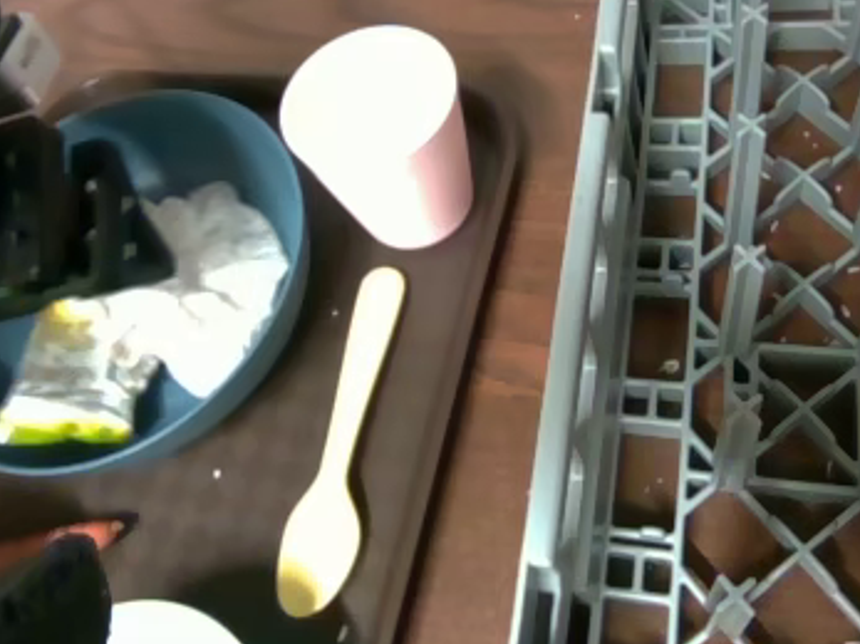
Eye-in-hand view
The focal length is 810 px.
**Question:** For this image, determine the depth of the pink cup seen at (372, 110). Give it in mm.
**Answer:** 354

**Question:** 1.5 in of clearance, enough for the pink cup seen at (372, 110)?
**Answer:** No

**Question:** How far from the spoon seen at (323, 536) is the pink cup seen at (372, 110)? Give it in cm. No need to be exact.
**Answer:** 18

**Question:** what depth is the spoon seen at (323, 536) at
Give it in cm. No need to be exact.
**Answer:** 33

